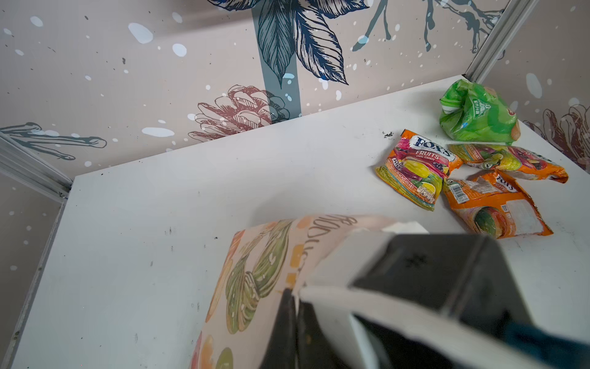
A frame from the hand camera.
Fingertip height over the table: 0.284m
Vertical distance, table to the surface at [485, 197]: 0.044m
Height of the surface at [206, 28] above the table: 0.222m
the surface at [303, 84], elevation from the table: 0.074m
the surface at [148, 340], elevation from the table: 0.000m
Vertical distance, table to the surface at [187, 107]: 0.086m
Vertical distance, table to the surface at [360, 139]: 0.000m
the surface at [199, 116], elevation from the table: 0.058m
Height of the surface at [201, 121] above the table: 0.046m
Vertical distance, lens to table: 0.390m
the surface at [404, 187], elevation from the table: 0.023m
